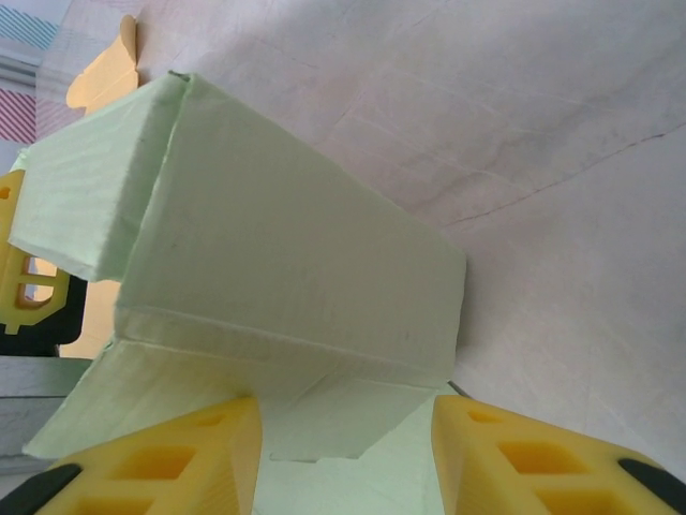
For pixel (70, 156) and pixel (27, 279), whose distance to the camera is larger? Reply in plain English.
Answer:
Of pixel (70, 156) and pixel (27, 279), the more distant from the viewpoint is pixel (27, 279).
How much distance separates the camera from pixel (535, 371) (inches)? Reply in plain English.
Answer:
The estimated depth of pixel (535, 371) from the camera is 4.8 inches.
Let me know the depth of pixel (547, 223). Report lengths in inches. Reply in plain English.
Answer:
The camera sees pixel (547, 223) at a depth of 4.7 inches.
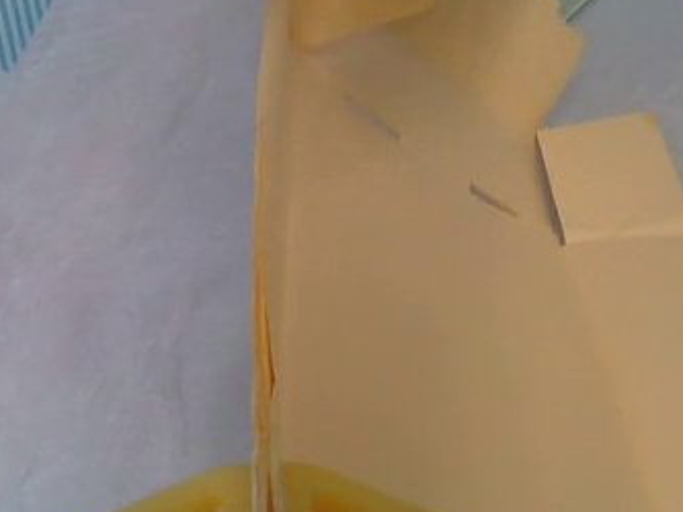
For pixel (667, 115) and pixel (156, 328), whose distance to the camera is larger? Reply in plain English.
Answer:
Of pixel (667, 115) and pixel (156, 328), the more distant from the viewpoint is pixel (156, 328).
How much distance separates the camera from pixel (628, 93) (inches)? Reply in plain English.
Answer:
The estimated depth of pixel (628, 93) from the camera is 10.5 inches.
Let me know the depth of pixel (130, 437). Report lengths in inches. Reply in plain English.
Answer:
The camera sees pixel (130, 437) at a depth of 12.3 inches.
